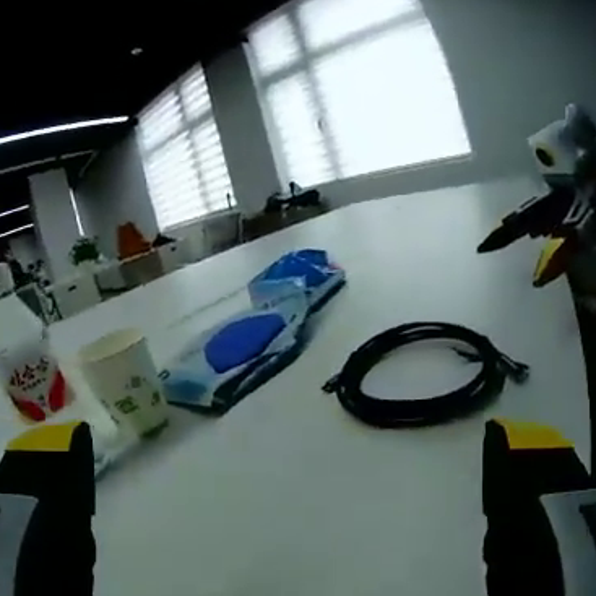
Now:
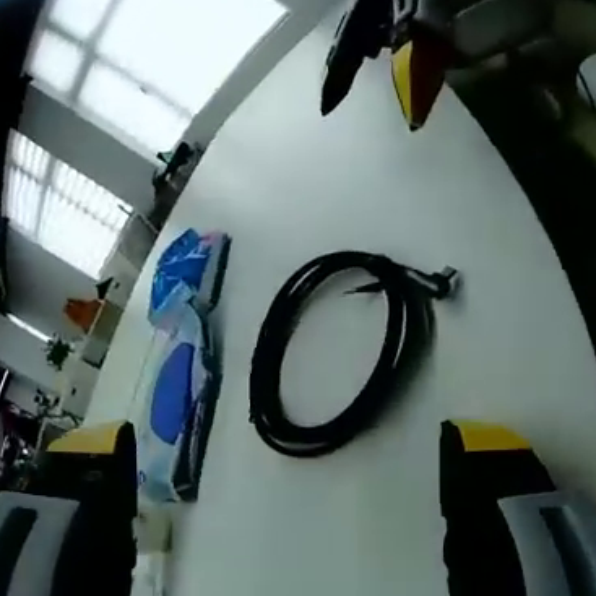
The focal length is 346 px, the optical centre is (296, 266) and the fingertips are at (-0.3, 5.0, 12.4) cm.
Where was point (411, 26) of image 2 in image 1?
[570, 231]
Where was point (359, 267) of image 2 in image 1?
[466, 341]
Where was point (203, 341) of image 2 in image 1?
[301, 323]
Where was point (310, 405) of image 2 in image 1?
[385, 391]
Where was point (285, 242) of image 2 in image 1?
[410, 305]
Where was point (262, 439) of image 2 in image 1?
[336, 398]
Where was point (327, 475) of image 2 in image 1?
[380, 442]
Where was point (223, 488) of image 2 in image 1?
[257, 420]
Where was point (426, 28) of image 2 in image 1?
[577, 237]
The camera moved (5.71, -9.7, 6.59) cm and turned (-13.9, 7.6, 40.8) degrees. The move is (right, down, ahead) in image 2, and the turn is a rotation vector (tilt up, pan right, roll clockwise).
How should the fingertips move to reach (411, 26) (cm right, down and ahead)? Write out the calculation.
Match in image 1: (570, 231)
Lens distortion: too large to triangulate
Estimated depth ≈ 16.0 cm
Right of the camera ≈ 6.8 cm
Down from the camera ≈ -14.2 cm
Offset = (right, down, depth) − fingertips = (6.8, -14.2, 16.0) − (-0.3, 5.0, 12.4) = (7.1, -19.2, 3.6) cm
Would closing now pinch that exact spot? no
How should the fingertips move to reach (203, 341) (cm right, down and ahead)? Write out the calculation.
Match in image 1: (301, 323)
Lens distortion: small
Without the rotation = (301, 323) rotated by (13.9, -7.6, -40.8) degrees = (266, 244)
Disparity in y = 244 − 341 = -97 px
Pixels from centre = 244 − 266 = -22 px
Depth = (focal length × move down − pixels from centre × move ahead) ÷ disparity = (346 × (-9.7) − (-22) × 6.59) ÷ (-97) = (-3356.2 − (-144.98)) ÷ (-97) = -3211.22 ÷ (-97) = 33.1 cm
Right of the camera ≈ -9.3 cm
Down from the camera ≈ 7.6 cm
Offset = (right, down, depth) − fingertips = (-9.3, 7.6, 33.1) − (-0.3, 5.0, 12.4) = (-9.0, 2.6, 20.7) cm
Would closing now pinch that exact spot? no
